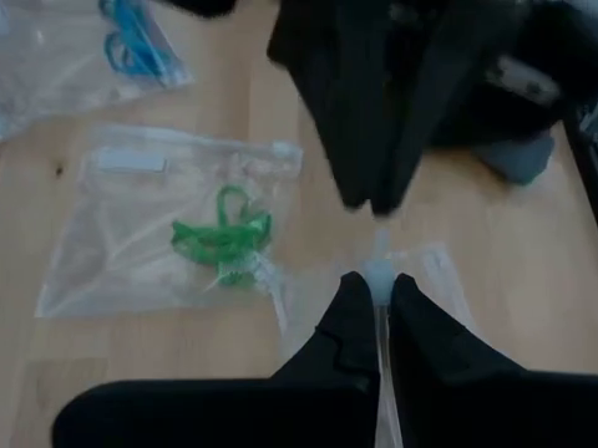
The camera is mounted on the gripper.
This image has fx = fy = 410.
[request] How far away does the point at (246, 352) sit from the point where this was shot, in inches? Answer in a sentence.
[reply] Measured from the camera, the point at (246, 352) is 11.0 in away.
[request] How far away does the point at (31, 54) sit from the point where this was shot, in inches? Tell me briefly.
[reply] The point at (31, 54) is at a depth of 13.2 in.
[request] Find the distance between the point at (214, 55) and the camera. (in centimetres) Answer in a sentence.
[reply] Looking through the camera, the point at (214, 55) is about 37.2 cm away.
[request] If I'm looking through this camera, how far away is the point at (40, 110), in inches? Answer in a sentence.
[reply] In camera coordinates, the point at (40, 110) has a depth of 12.6 in.
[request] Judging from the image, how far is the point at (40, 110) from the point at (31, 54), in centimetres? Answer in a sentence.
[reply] A straight line from the point at (40, 110) to the point at (31, 54) would be 5.4 cm long.
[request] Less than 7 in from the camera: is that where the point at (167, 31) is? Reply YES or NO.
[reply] NO.
